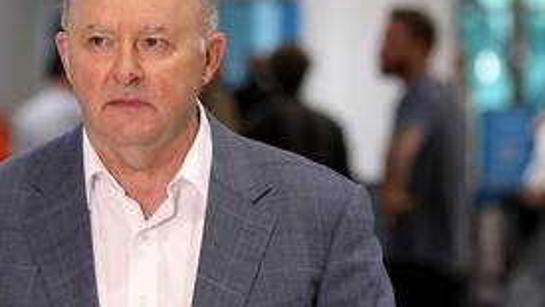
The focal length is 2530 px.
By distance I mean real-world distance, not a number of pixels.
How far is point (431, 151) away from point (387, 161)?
0.55ft

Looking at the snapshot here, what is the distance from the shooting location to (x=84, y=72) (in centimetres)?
282

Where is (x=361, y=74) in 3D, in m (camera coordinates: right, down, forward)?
(0.43, -0.39, 12.40)

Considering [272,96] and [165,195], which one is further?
[272,96]

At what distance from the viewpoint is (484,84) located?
16.9m

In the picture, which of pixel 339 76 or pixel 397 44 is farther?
pixel 339 76

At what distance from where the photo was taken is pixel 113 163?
2.92 meters

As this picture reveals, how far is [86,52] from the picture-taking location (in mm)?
2819

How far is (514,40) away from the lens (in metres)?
15.0

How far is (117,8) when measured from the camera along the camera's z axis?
2800mm

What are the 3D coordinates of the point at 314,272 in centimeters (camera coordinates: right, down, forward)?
(5, 14, 290)

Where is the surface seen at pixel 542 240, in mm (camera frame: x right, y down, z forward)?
(1258, 408, 11867)

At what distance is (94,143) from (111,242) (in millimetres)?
118

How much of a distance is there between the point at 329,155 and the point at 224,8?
17.7 metres

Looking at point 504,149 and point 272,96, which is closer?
point 272,96

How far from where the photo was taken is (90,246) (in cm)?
290

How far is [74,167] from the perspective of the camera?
2.95 m

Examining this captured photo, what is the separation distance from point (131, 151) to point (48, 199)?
0.14 m

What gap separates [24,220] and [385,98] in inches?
380

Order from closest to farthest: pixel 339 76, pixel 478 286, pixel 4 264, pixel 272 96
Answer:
pixel 4 264
pixel 272 96
pixel 339 76
pixel 478 286

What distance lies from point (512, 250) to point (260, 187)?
12679 millimetres

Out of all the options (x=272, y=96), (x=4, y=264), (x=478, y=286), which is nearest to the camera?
(x=4, y=264)

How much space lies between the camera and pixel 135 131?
9.22ft
